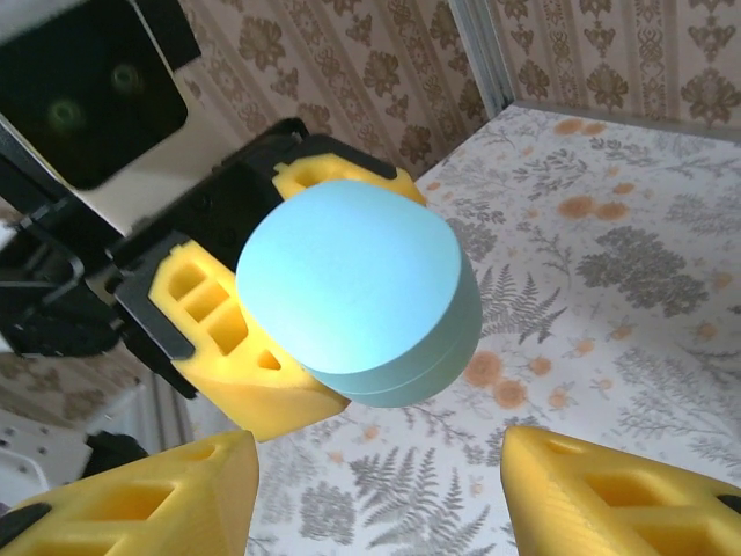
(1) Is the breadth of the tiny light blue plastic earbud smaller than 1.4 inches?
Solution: No.
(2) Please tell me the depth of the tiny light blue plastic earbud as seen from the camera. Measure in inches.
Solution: 3.2
